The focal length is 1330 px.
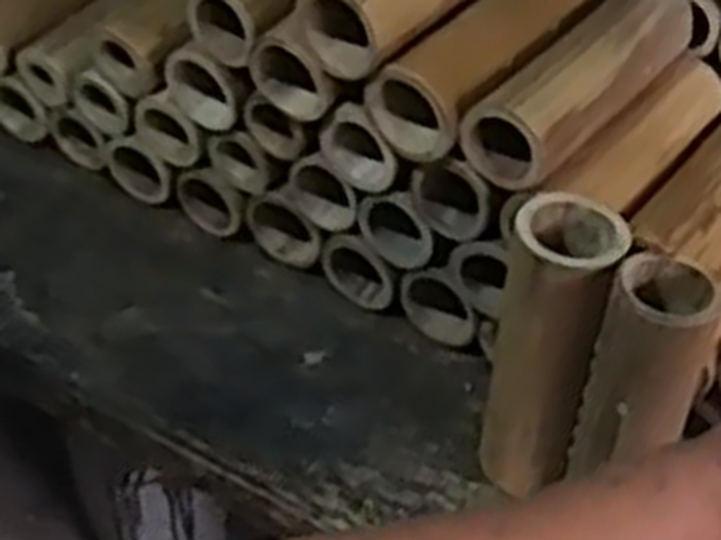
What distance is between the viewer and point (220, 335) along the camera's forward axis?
2.768 feet

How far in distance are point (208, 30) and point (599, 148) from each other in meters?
0.245

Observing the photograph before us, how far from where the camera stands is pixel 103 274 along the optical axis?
0.885 meters

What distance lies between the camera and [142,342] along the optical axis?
83.9 centimetres

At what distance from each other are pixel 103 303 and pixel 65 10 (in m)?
0.225

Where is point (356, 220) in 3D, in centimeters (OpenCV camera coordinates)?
(-0.2, -3.0, 81.5)

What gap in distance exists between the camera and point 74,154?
95.0cm

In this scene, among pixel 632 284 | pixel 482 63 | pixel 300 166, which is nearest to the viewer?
pixel 632 284

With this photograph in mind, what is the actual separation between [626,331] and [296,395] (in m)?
0.251

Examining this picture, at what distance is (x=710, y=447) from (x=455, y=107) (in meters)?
0.311

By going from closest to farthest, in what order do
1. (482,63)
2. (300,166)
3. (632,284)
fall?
(632,284) → (482,63) → (300,166)

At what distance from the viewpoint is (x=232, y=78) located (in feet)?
2.647

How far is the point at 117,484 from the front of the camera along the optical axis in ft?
3.899

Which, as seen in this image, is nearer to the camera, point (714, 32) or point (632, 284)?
point (632, 284)

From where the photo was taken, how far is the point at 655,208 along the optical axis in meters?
0.725

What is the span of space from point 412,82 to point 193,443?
248mm

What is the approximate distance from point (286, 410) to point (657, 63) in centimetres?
30.4

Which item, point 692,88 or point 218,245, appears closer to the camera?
point 692,88

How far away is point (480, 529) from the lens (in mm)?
438

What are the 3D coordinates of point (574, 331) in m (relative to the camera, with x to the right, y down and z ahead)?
(0.106, 0.031, 0.656)

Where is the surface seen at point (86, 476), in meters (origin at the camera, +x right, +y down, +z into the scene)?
(-0.245, 0.186, 1.233)

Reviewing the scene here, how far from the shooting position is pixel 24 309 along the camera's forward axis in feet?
2.848
